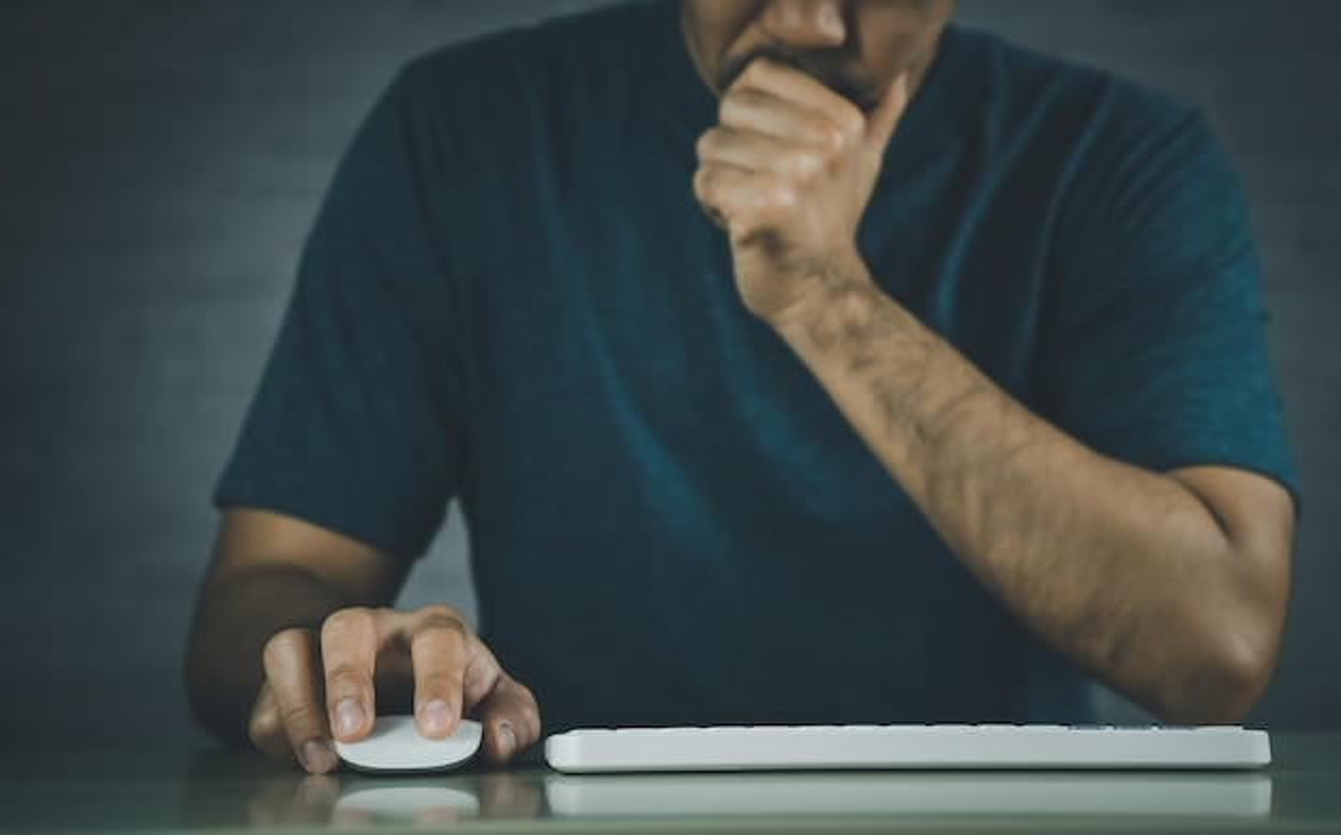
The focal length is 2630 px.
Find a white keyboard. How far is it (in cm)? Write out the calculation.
Position in the image: (898, 750)
Edge pixels: (545, 750), (1264, 744)
Size in the image = sqrt((1264 - 545)^2 + (750 - 744)^2) = 719 px
Actual size: about 28.0 cm
Distance from the camera = focal length * actual size / size in the image = 2630 * 28.0 / 719 = 102.4 cm
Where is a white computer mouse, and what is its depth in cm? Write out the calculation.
Position in the image: (410, 746)
Edge pixels: (337, 750), (478, 744)
Size in the image = sqrt((478 - 337)^2 + (750 - 744)^2) = 141 px
Actual size: about 5.9 cm
Distance from the camera = focal length * actual size / size in the image = 2630 * 5.9 / 141 = 110.0 cm
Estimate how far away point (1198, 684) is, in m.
1.62
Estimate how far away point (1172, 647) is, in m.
1.62
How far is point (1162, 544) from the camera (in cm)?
161.0
